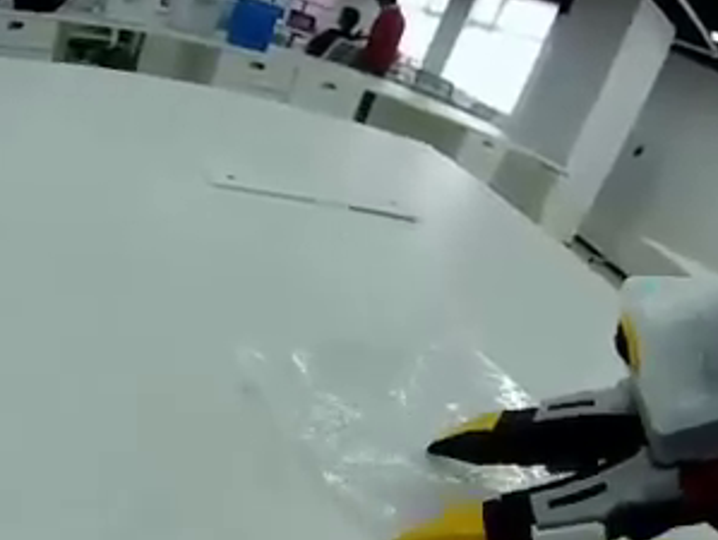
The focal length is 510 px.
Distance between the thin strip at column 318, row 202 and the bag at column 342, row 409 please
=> approx. 35.7 cm
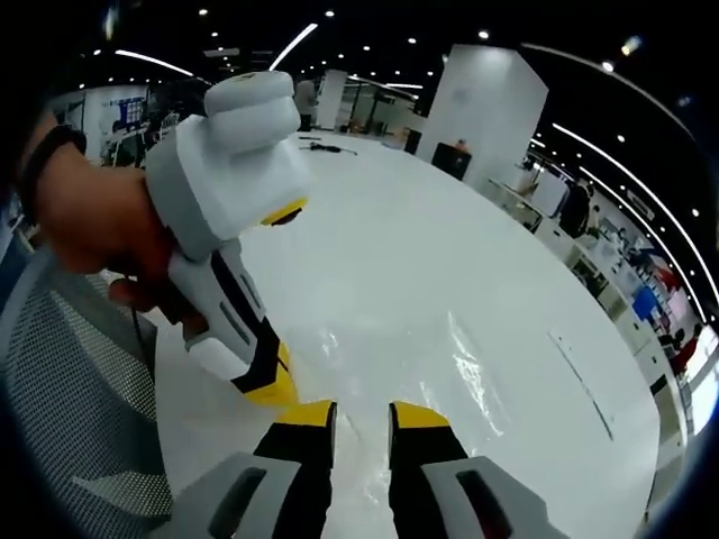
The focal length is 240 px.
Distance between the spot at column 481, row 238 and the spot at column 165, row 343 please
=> approx. 69.2 cm
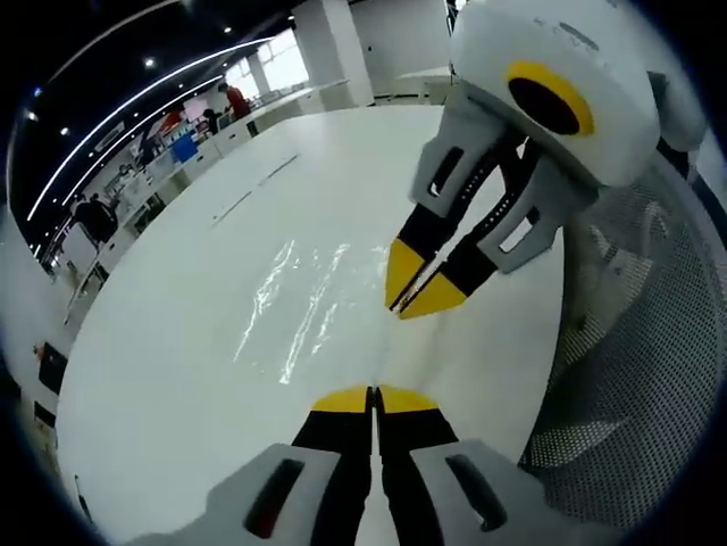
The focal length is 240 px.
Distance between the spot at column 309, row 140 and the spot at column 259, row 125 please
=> approx. 244.8 cm
